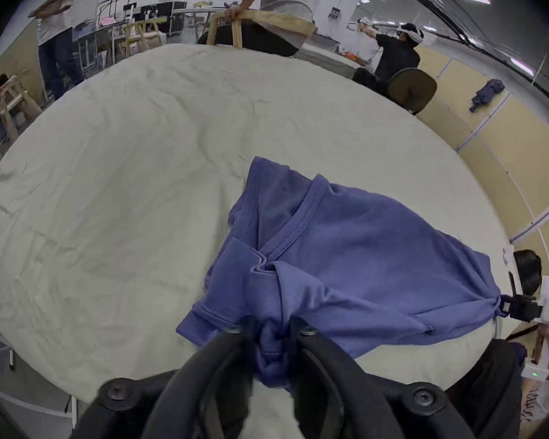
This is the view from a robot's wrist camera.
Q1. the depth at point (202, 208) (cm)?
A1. 16.6 centimetres

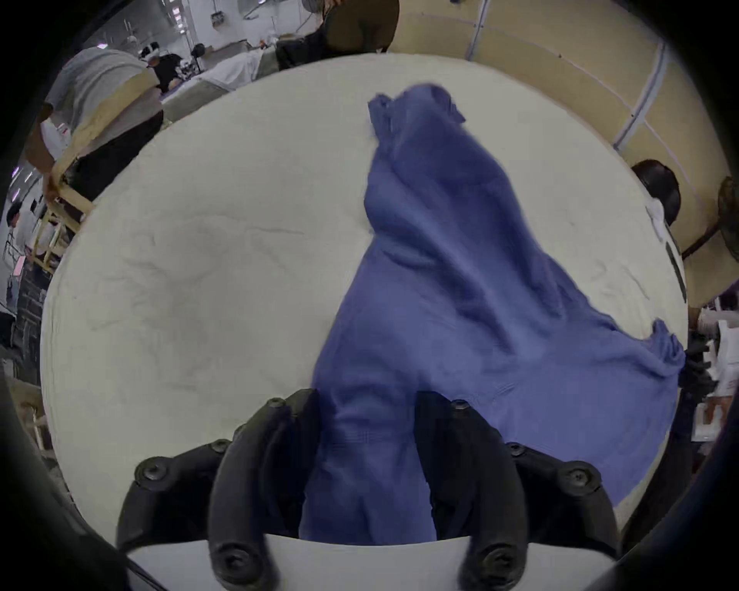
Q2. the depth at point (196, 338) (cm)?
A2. 10.8 centimetres

